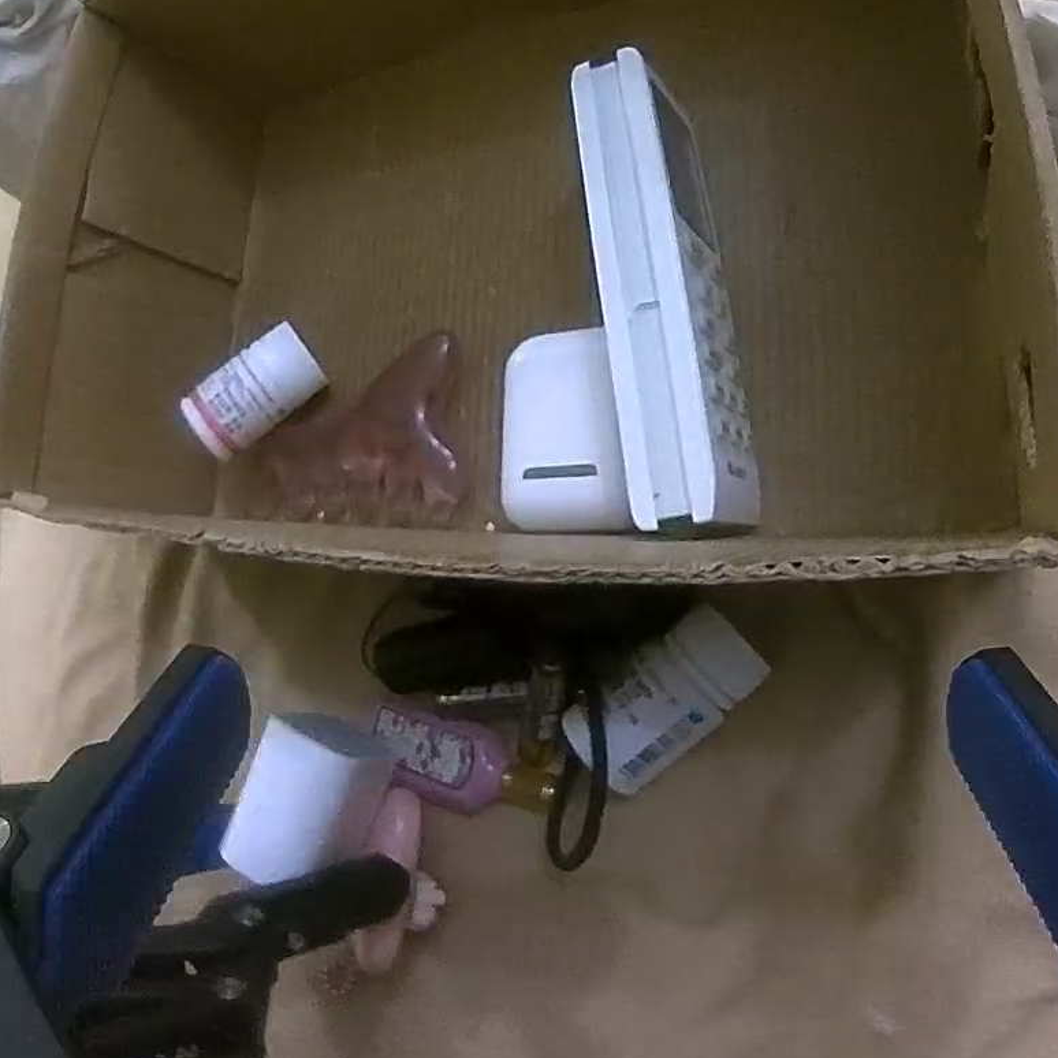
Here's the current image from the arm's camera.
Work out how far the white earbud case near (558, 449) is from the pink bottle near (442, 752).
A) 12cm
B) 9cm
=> B
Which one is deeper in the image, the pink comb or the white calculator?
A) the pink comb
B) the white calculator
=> A
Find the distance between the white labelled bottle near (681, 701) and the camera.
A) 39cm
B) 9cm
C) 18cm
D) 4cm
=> C
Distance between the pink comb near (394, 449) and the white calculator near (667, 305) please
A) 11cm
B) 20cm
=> A
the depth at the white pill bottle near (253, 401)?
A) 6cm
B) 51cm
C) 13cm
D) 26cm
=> D
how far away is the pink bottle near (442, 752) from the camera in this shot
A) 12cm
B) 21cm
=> B
